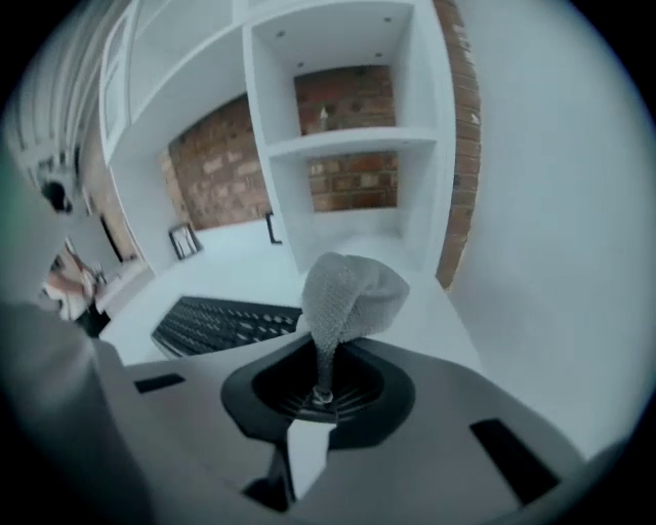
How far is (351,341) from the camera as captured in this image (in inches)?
3.42

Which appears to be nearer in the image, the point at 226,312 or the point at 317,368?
the point at 317,368

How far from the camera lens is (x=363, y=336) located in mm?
93

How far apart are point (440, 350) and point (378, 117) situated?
560 mm

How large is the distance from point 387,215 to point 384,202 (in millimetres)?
85

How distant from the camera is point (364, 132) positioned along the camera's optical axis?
0.179 metres

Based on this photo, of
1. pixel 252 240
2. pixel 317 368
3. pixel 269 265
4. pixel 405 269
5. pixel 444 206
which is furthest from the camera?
pixel 252 240

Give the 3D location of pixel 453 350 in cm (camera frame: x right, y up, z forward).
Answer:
(17.6, -12.8, 16.1)

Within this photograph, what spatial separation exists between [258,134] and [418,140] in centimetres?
24.6

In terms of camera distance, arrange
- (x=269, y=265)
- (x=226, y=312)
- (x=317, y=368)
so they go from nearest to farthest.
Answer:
(x=317, y=368) < (x=226, y=312) < (x=269, y=265)

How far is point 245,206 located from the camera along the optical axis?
0.591m

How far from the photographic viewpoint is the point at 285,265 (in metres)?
0.406

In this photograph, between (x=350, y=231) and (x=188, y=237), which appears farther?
(x=188, y=237)

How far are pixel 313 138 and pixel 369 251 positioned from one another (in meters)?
0.280

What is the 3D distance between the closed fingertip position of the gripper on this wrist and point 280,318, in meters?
0.149

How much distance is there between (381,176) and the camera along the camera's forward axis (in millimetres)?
469

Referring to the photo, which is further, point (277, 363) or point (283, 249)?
point (283, 249)

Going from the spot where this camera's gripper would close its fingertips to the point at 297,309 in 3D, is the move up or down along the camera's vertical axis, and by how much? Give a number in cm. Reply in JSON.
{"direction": "down", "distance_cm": 3.1}

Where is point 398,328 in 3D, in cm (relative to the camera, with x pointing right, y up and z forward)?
(10.7, -10.6, 20.9)

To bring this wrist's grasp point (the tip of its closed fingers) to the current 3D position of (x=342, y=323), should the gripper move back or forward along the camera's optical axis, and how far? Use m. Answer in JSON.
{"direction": "back", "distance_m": 0.018}

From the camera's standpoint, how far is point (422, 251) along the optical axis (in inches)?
11.17

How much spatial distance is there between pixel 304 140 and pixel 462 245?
71.5 centimetres

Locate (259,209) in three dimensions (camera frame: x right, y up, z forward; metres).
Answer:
(-0.274, 0.199, 0.590)

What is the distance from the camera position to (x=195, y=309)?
270 mm

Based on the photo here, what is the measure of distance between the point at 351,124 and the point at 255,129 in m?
0.331

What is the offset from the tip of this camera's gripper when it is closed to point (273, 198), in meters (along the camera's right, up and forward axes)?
(-0.085, 0.156, 0.142)

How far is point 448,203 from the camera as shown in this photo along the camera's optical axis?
206 millimetres
